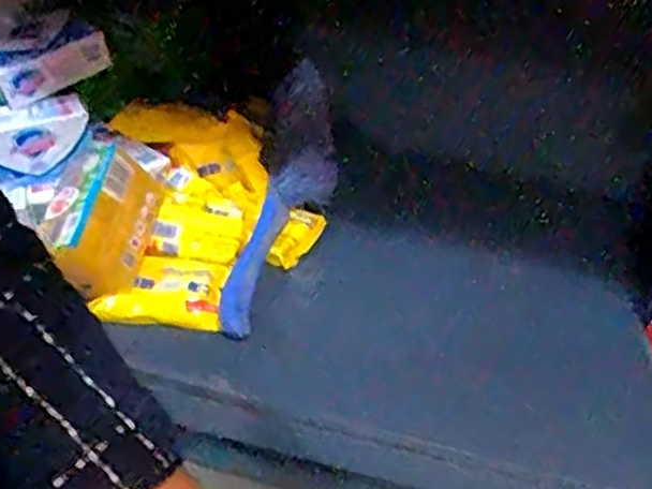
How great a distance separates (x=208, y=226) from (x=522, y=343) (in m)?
0.32

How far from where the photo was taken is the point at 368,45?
569 mm

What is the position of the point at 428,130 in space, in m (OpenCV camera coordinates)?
(0.082, -0.092, 0.586)

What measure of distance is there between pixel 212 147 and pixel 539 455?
0.43m

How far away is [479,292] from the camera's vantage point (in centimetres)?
70.8

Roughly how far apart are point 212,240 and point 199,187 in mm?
64

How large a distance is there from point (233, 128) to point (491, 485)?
414 mm

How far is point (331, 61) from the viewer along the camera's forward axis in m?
0.61

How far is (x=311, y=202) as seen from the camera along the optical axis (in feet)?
2.35

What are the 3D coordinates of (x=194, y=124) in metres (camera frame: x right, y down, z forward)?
(-0.127, -0.116, 0.723)

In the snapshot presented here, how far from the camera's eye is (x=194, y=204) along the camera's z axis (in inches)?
26.52

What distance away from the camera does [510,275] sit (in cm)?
71.9

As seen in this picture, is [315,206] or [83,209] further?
[315,206]

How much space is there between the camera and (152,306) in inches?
24.70

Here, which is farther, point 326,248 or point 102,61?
point 326,248

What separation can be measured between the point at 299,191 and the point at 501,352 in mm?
250

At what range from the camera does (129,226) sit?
628 mm

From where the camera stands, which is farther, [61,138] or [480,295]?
[480,295]

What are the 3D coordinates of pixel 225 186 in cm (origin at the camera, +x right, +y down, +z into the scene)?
(-9.9, -5.8, 73.4)

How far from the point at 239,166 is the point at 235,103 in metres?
0.06

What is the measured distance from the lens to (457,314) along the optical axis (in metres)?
0.71
